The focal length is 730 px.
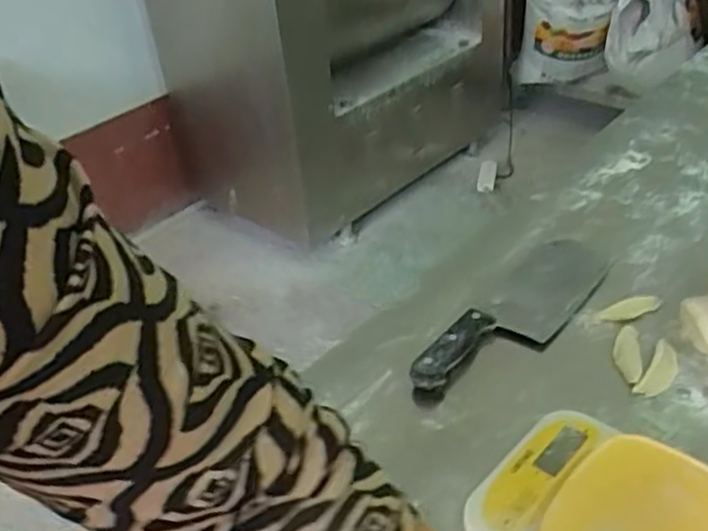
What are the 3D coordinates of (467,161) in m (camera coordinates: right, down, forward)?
(0.376, -0.345, 2.406)

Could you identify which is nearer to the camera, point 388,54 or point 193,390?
point 193,390

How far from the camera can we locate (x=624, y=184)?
892 millimetres

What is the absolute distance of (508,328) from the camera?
700mm

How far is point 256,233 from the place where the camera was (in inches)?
82.62

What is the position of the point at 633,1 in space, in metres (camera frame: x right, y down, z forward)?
(0.840, -0.794, 2.162)

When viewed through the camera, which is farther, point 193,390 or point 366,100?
point 366,100

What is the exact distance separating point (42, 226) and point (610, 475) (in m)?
0.439

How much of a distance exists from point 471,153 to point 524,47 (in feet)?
1.273

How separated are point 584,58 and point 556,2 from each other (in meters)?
0.215

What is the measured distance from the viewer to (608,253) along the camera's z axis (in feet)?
2.580

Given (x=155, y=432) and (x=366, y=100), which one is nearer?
(x=155, y=432)

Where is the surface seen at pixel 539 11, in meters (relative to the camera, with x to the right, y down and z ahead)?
(0.592, -0.813, 2.316)

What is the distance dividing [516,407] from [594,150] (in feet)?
1.786

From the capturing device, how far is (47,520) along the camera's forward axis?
1.478m

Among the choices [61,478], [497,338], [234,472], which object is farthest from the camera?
[497,338]

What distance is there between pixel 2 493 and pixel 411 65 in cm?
143.0

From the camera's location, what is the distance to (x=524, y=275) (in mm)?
763

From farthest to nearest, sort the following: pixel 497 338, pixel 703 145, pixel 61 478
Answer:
1. pixel 703 145
2. pixel 497 338
3. pixel 61 478

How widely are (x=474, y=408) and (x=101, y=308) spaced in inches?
17.23

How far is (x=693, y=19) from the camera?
216.5cm

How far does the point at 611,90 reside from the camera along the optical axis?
241.8 cm

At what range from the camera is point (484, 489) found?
0.547 m
